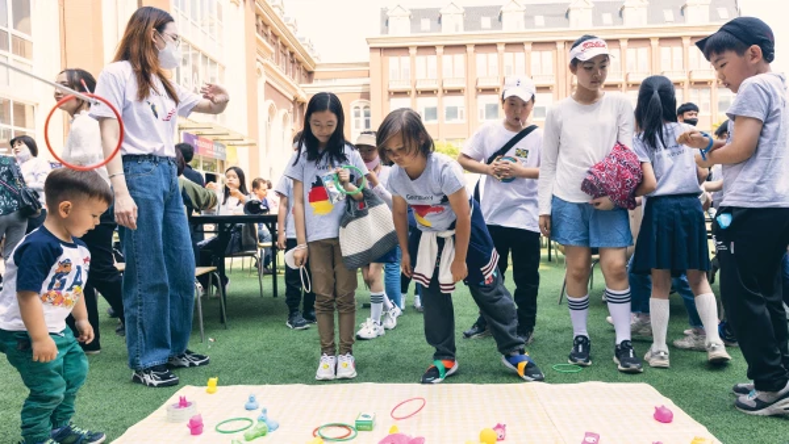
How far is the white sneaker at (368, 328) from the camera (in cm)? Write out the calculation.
Edge pixels: (356, 332), (385, 332)
Actual size parallel to the image plane: about 21.0 cm
Size in the image = 385 - 356 = 29 px
Focal length: about 570 px
Distance from the camera = focal length * actual size / size in the image = 570 * 21.0 / 29 = 412.8 cm
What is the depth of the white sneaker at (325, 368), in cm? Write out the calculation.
Edge pixels: (325, 354), (325, 380)
Actual size parallel to the image plane: about 14.5 cm
Size in the image = 380 - 354 = 26 px
Distance from the camera = focal length * actual size / size in the image = 570 * 14.5 / 26 = 317.9 cm
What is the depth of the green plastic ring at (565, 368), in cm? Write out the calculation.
Edge pixels: (552, 367), (582, 369)
Actual size parallel to the image plane: about 16.9 cm
Size in the image = sqrt((582 - 552)^2 + (369 - 367)^2) = 30 px
Distance from the camera = focal length * actual size / size in the image = 570 * 16.9 / 30 = 321.1 cm
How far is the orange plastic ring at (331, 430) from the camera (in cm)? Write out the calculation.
Edge pixels: (312, 432), (356, 432)
Actual size parallel to the image plane: about 17.8 cm
Size in the image = 356 - 312 = 44 px
Distance from the camera = focal length * actual size / size in the image = 570 * 17.8 / 44 = 230.6 cm
